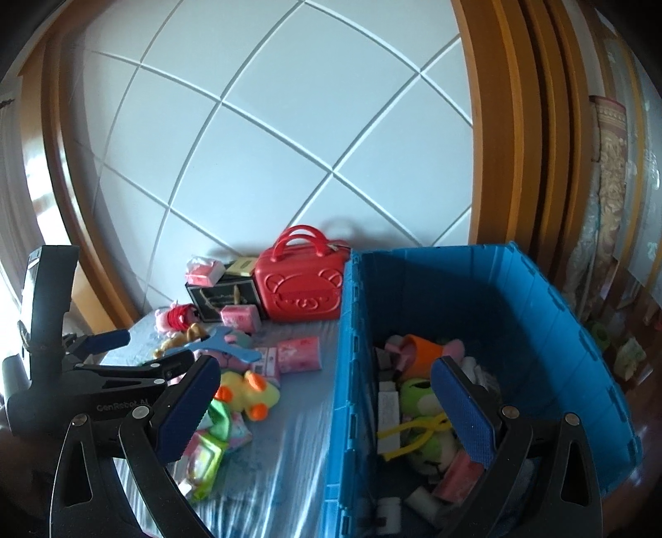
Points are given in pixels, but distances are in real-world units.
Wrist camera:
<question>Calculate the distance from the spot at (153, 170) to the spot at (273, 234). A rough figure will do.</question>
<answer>Around 52 centimeters.</answer>
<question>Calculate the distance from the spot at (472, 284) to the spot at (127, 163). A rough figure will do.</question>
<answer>Around 121 centimeters.</answer>
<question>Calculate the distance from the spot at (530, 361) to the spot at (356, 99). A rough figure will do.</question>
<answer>Around 78 centimeters.</answer>
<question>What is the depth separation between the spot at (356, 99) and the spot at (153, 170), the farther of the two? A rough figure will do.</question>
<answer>Around 11 centimeters.</answer>
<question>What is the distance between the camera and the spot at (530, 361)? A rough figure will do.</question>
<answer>Around 38 centimeters.</answer>
